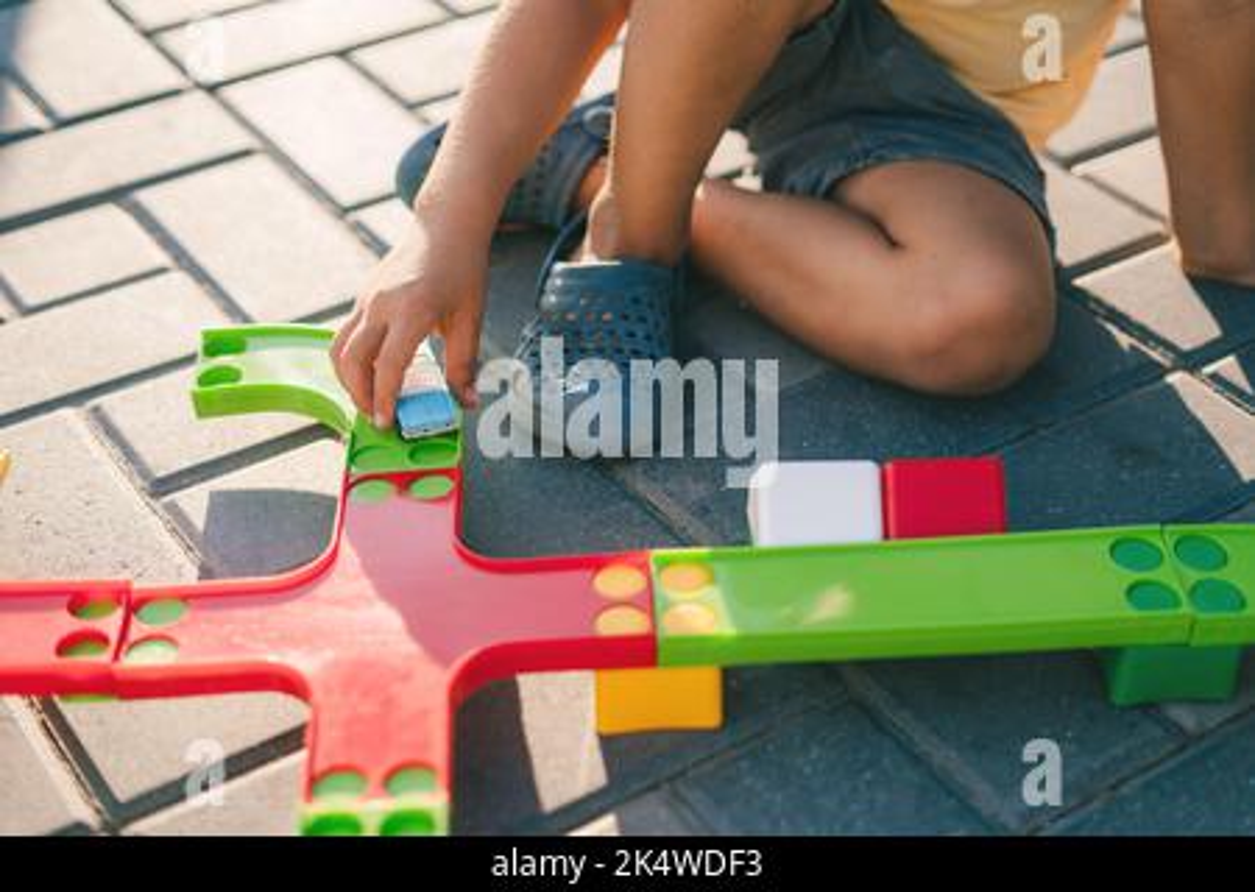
The real width of the blue sandal seen at (592,333) is roughly 0.08 m.
The camera is separated from the white toy block seen at (815,503) by 1.31 m.
Comparing the white toy block seen at (815,503) with the green track piece seen at (916,600) by longest dimension, the larger is the green track piece.
The green track piece seen at (916,600) measures 0.05 m across.
The estimated distance from the white toy block seen at (815,503) to the green track piece seen at (916,600) is 0.08 m.
In camera coordinates, the green track piece seen at (916,600) has a depth of 1.26 m.
